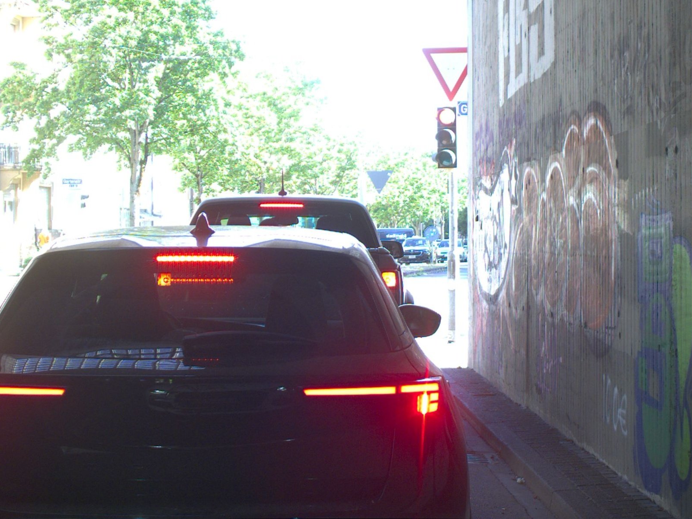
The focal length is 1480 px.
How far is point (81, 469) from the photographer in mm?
4294

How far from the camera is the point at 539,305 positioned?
38.9ft

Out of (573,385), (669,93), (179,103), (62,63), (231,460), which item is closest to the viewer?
(231,460)

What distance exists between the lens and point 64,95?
55396mm

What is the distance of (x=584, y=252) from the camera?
33.0 ft

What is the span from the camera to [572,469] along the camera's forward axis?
9172 mm

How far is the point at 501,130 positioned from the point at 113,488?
1047cm

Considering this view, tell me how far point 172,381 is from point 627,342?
4810 mm

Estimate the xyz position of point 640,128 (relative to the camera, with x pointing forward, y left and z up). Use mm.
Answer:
(8327, -1653, 731)

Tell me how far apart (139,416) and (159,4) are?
5102 cm

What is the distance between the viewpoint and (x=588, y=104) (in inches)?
389

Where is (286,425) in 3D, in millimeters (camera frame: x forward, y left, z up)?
(4340, 174, -484)

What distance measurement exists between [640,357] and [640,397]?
229 mm

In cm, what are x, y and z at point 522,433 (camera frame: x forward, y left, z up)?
(1084, -129, -126)

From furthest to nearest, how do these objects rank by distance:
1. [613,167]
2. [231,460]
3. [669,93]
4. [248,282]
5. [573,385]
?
[573,385], [613,167], [669,93], [248,282], [231,460]

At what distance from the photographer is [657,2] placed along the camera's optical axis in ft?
25.8

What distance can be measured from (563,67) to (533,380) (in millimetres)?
2767

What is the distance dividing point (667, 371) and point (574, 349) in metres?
2.69

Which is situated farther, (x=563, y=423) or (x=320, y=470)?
(x=563, y=423)

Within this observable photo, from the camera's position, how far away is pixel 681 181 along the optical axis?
738 cm

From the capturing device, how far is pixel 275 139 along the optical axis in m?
76.2

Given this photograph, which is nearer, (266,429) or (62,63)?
(266,429)

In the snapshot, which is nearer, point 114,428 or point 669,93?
point 114,428
